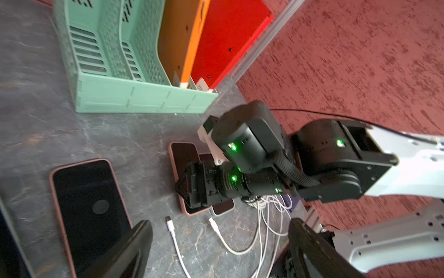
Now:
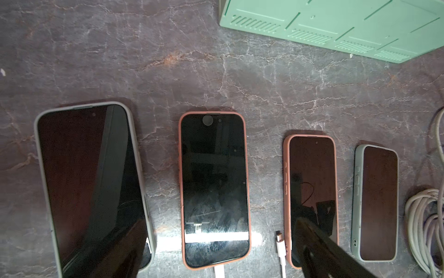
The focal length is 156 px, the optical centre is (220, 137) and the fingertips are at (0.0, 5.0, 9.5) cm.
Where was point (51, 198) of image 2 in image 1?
out of view
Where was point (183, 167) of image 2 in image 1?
[61, 210]
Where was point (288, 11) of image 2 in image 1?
[122, 100]
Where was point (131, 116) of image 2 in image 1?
out of view
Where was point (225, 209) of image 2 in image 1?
[107, 224]
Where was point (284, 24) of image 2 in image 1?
[123, 105]
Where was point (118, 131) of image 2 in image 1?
out of view
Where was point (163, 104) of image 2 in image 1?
[30, 170]
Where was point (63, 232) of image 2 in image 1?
out of view
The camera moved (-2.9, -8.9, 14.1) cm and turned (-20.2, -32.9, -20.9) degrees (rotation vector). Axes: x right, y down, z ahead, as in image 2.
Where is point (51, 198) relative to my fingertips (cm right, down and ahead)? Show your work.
Match in image 1: out of view, so can't triangulate
Depth by eye ~ 12.9 cm
Right of the camera ~ -14.0 cm
Down from the camera ~ 4.7 cm
Offset = (right, down, depth) - fingertips = (-14.0, 4.7, 12.9) - (0.0, 5.0, 9.5) = (-14.0, -0.3, 3.4) cm
Between the fingers? no
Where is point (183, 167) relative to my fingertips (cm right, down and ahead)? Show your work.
Match in image 1: (61, 210)
Lens distortion: small, but non-square pixels can throw off triangulation
Depth by eye ~ 15.9 cm
Right of the camera ~ -3.8 cm
Down from the camera ~ 2.8 cm
Offset = (right, down, depth) - fingertips = (-3.8, 2.8, 15.9) - (0.0, 5.0, 9.5) = (-3.8, -2.2, 6.4) cm
Between the fingers? no
